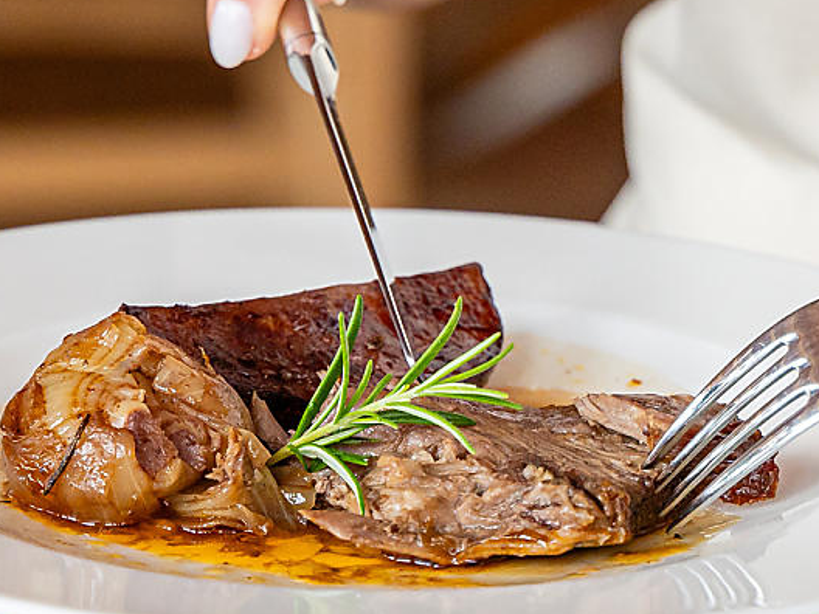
Input: How much distance separates the camera from the fork near column 794, row 385, in mm?
Output: 628 mm
Input: How far from the camera would you say the rosemary sprig is, in mm?
Output: 652 mm
Input: Straight-line distance, the knife near column 326, row 100 to the rosemary sprig near column 387, row 399, in mm?
Output: 92 mm
Input: Tell me the distance from the camera to the knife near column 326, row 100. In mm, please.
Output: 714 mm
Input: distance camera the point at column 615, row 529
In mm, please.
Output: 621 mm
Input: What's the distance to the point at column 698, row 320 from the camera position, in mm?
Output: 737 mm
